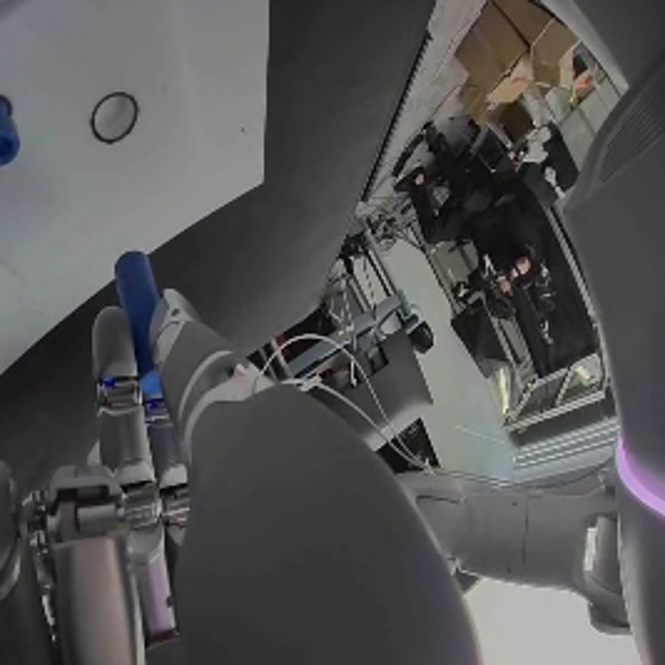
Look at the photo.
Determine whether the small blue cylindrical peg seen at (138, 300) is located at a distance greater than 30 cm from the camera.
no

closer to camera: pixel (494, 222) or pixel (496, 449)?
pixel (494, 222)

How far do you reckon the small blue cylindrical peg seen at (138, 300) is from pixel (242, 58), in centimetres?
around 11.3 cm

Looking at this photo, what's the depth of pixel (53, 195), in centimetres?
around 12.0 cm

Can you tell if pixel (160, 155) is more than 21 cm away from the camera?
no

